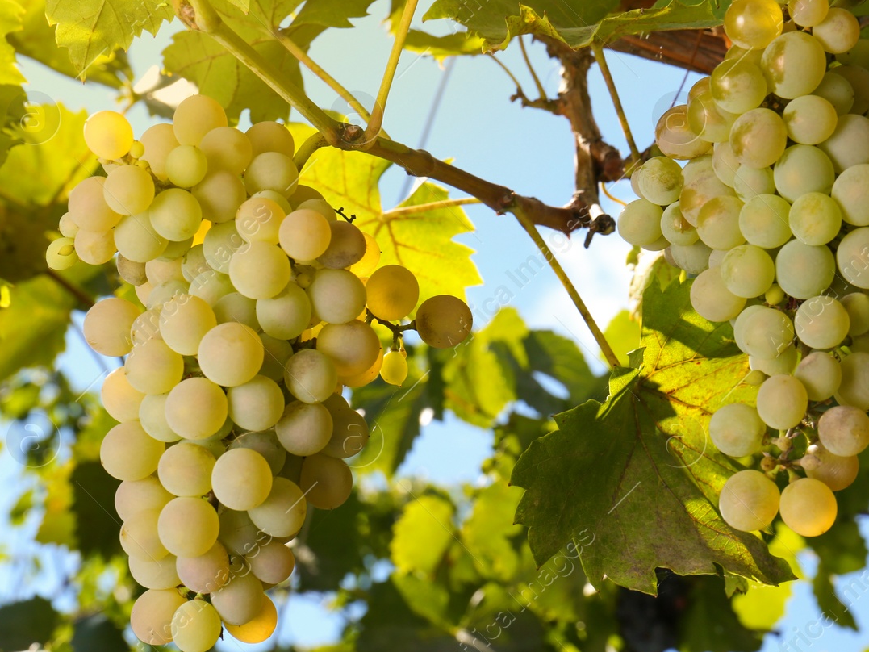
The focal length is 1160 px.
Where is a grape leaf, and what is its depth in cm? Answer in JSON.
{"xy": [647, 458], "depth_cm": 38.7}
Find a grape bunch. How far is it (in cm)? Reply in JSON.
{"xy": [793, 225], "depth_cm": 31.5}
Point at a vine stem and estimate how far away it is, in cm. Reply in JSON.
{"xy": [412, 3], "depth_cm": 35.3}
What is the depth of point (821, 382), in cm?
30.8
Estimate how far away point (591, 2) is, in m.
0.436
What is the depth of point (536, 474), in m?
0.379
